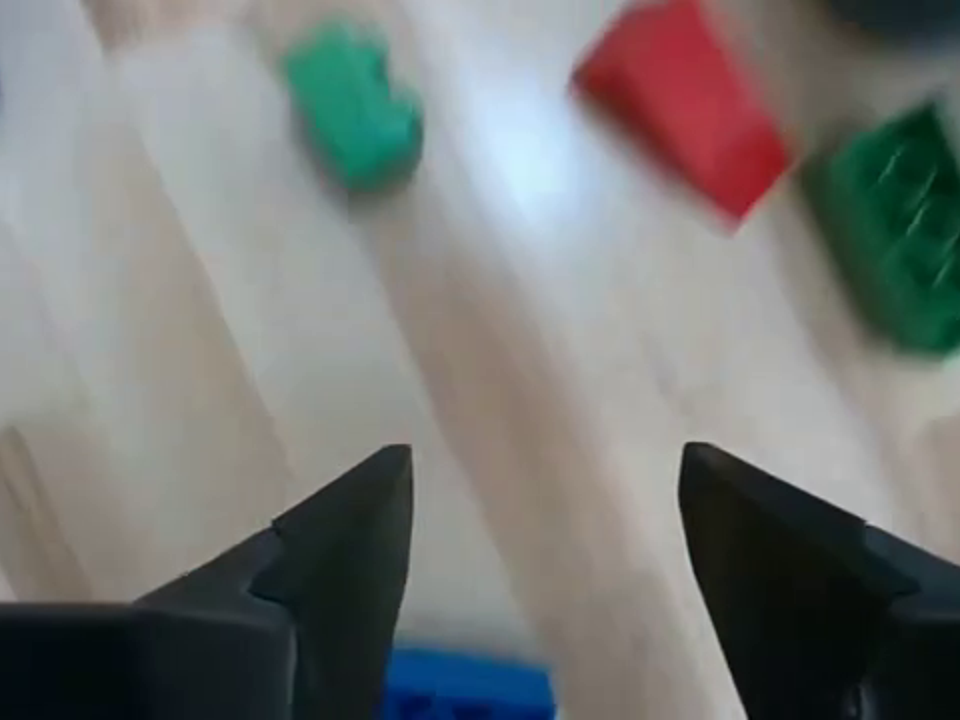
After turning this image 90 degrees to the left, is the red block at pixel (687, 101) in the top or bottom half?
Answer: top
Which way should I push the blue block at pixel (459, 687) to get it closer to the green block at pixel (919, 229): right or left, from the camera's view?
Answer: right
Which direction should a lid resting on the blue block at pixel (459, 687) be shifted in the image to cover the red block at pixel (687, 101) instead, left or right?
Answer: right
